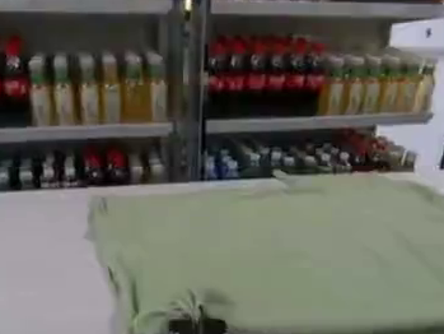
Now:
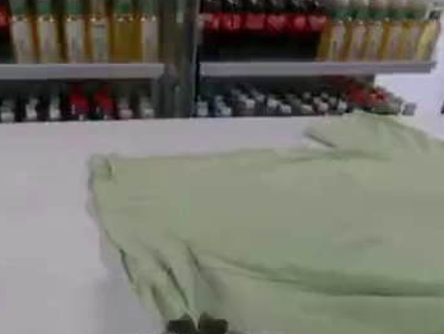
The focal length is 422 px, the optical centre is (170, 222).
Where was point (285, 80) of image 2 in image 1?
[288, 134]
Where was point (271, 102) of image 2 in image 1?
[275, 155]
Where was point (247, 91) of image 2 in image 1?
[252, 145]
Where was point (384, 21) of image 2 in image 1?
[380, 77]
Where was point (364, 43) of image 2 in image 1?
[362, 98]
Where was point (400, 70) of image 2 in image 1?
[398, 122]
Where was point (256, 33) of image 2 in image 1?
[258, 92]
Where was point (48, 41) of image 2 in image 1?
[65, 106]
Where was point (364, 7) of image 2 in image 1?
[359, 65]
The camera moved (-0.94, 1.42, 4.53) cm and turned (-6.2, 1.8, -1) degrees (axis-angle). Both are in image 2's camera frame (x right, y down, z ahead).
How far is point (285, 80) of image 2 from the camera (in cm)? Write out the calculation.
In image 1: (288, 134)
Lens distortion: small
Corrected for the turn = (288, 134) rotated by (6.2, -1.8, 1) degrees = (279, 88)
Disparity in y = 88 − 80 = 8 px, too small to triangulate
Depth by eye ≈ 163.4 cm
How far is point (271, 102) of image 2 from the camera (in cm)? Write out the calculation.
In image 1: (275, 155)
Lens distortion: small
Corrected for the turn = (275, 155) rotated by (6.2, -1.8, 1) degrees = (265, 110)
Disparity in y = 110 − 102 = 8 px, too small to triangulate
Depth by eye ≈ 142.7 cm
